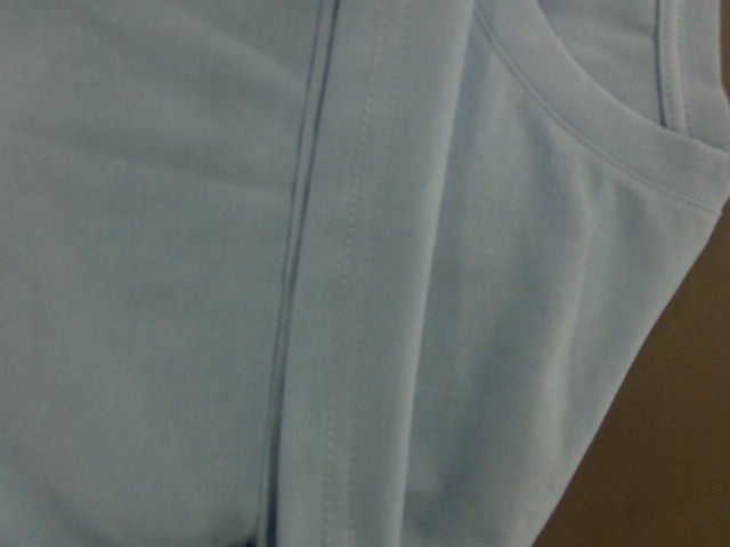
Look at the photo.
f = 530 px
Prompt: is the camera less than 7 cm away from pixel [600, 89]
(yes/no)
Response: No.

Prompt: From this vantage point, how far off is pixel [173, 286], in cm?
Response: 13.8 cm.

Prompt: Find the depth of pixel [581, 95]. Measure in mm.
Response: 160 mm.

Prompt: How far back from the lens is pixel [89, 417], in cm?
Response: 13.3 cm.

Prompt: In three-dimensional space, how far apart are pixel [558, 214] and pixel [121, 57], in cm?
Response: 12.8 cm.

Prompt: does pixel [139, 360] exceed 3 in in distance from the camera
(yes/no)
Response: Yes.

